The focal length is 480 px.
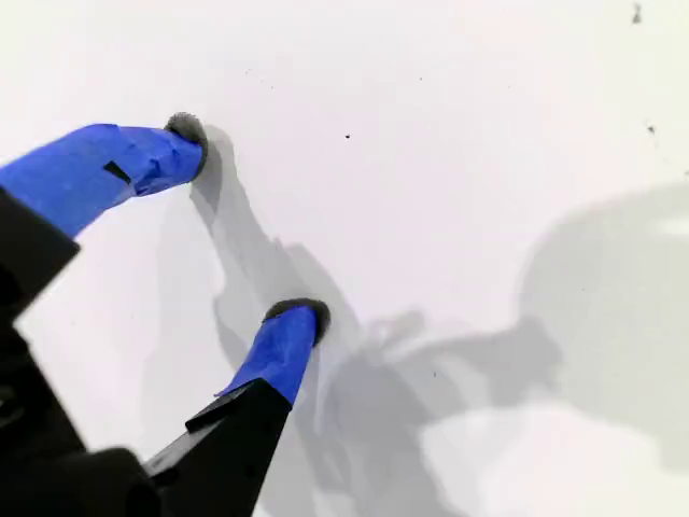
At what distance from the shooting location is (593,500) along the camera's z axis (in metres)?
0.122

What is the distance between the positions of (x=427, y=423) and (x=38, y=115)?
162mm

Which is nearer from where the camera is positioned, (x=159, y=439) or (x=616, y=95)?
(x=616, y=95)

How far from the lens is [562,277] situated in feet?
0.353

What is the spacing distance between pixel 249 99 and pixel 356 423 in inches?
3.83

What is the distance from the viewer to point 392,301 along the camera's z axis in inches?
5.00

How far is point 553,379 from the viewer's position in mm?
116

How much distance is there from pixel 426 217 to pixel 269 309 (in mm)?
55

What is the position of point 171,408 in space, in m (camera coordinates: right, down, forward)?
(-0.065, 0.056, 0.181)

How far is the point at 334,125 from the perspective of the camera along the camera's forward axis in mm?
119

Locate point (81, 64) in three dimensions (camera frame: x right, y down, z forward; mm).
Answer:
(-82, -60, 150)

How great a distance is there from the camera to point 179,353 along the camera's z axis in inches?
6.68

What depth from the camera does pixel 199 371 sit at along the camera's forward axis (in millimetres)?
168

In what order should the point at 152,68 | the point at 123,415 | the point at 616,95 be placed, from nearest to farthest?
1. the point at 616,95
2. the point at 152,68
3. the point at 123,415

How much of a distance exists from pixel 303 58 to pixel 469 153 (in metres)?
0.047

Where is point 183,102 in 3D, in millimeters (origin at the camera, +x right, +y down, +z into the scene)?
(-46, -43, 137)

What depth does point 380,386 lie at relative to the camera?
0.138m

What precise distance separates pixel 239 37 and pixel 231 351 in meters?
0.094

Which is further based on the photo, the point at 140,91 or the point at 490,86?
the point at 140,91

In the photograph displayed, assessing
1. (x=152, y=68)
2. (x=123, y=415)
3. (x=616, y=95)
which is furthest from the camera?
(x=123, y=415)

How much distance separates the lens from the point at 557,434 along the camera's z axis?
0.120 meters

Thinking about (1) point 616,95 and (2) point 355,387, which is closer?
(1) point 616,95

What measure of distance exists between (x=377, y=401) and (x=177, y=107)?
0.101m
